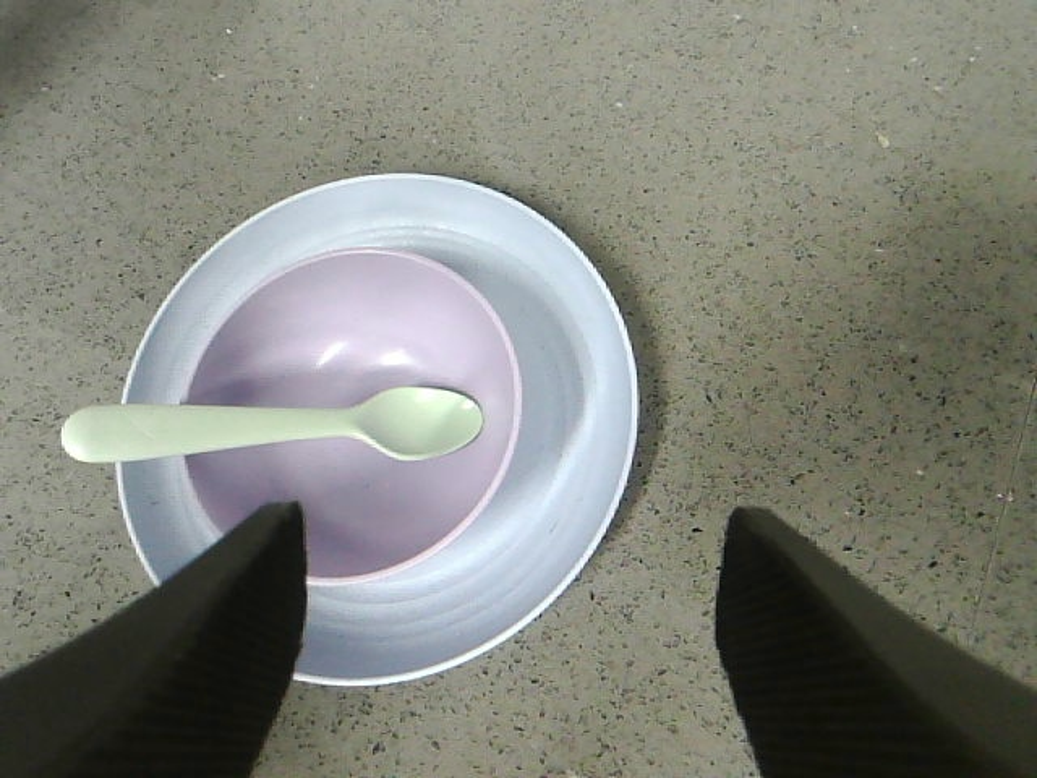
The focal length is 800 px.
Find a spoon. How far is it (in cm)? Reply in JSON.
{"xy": [412, 422], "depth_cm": 33.7}
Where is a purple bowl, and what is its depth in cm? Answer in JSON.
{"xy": [358, 323], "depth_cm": 35.4}
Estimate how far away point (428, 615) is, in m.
0.310
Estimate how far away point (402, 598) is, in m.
0.315
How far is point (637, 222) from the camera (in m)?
0.381
